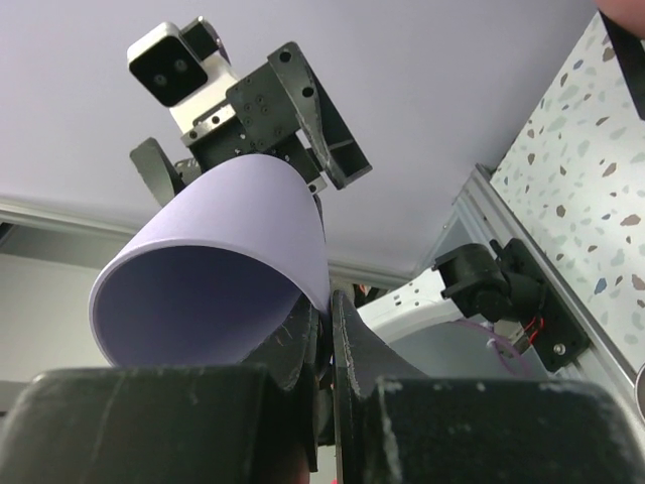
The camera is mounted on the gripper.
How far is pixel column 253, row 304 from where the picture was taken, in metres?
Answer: 0.179 m
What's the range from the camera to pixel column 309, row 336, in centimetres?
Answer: 9.5 cm
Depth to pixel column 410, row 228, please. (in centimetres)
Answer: 83.4 cm
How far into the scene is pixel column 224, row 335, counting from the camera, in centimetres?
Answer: 16.5 cm
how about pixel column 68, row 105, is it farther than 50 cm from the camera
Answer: Yes
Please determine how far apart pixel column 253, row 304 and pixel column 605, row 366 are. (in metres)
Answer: 0.448 m
